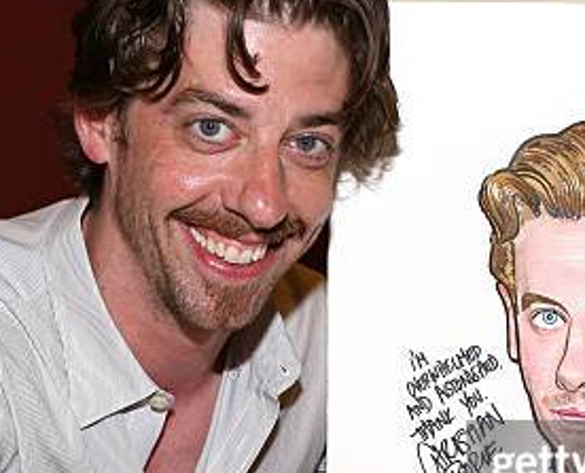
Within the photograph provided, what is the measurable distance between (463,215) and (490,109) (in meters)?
0.10

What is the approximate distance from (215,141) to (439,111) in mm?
241

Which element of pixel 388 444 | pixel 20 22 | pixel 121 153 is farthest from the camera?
pixel 20 22

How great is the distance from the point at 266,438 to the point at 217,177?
335mm

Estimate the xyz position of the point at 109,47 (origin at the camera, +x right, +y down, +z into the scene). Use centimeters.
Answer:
(-20, -21, 153)

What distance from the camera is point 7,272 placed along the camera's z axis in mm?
1453

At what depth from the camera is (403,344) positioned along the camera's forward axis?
1.30m

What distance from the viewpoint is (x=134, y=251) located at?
1.52 m

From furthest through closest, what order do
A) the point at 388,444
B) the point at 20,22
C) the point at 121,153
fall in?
the point at 20,22, the point at 121,153, the point at 388,444

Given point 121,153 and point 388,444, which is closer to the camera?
point 388,444

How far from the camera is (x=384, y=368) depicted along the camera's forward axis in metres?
1.30

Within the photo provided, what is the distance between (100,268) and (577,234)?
553 mm

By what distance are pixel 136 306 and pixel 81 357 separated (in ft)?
0.46

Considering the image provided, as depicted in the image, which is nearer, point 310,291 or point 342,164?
point 342,164

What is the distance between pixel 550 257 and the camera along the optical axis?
1.29 metres

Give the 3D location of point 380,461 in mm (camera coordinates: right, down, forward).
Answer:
(84, 214, 1294)

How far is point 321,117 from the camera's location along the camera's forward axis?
138 cm

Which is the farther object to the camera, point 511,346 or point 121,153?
point 121,153

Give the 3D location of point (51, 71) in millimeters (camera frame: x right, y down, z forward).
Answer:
(-463, -318, 2679)

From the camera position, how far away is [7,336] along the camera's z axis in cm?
137

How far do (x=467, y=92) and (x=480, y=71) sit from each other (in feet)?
0.08

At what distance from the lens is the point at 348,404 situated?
1.30 metres

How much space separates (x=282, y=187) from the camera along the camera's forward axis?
1.38 meters
